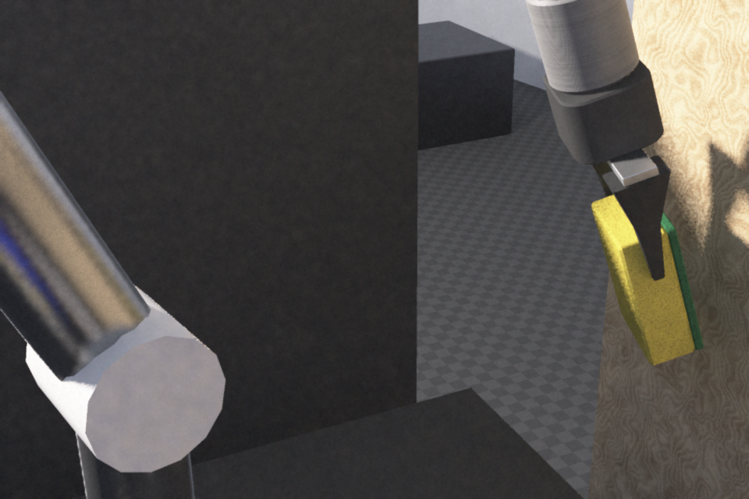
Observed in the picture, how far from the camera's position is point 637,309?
697 mm

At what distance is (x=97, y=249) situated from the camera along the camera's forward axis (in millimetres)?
451

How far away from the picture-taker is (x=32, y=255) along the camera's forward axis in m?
0.42

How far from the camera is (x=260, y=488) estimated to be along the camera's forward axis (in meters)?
0.72

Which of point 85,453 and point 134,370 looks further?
point 85,453

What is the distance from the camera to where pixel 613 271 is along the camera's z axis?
73.5 centimetres

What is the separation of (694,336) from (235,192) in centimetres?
35.1

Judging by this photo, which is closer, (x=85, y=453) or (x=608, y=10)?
(x=85, y=453)

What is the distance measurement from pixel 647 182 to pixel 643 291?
0.325 ft

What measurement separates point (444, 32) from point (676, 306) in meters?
3.00

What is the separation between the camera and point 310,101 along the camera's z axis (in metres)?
0.80

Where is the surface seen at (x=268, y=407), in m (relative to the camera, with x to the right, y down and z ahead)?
(-0.090, 0.134, 0.894)

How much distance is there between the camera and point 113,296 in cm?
45.7

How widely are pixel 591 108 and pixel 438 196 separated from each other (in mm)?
2422

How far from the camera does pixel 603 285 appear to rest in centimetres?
252.3

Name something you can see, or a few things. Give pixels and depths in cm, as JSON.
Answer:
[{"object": "sponge", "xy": [645, 297], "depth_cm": 69.2}]

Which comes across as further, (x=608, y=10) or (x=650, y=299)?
(x=650, y=299)

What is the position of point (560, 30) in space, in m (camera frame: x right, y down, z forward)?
(0.107, -0.127, 0.606)
